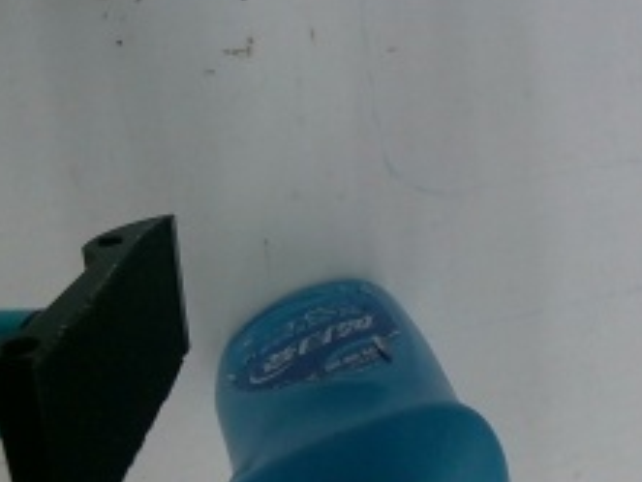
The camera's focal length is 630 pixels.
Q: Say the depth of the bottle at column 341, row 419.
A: Roughly 0.17 metres
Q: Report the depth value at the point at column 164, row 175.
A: Roughly 0.30 metres
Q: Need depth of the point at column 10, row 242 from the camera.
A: Roughly 0.30 metres
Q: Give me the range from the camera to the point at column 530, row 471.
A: Roughly 0.35 metres
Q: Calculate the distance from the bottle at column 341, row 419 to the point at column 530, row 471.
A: Roughly 0.23 metres
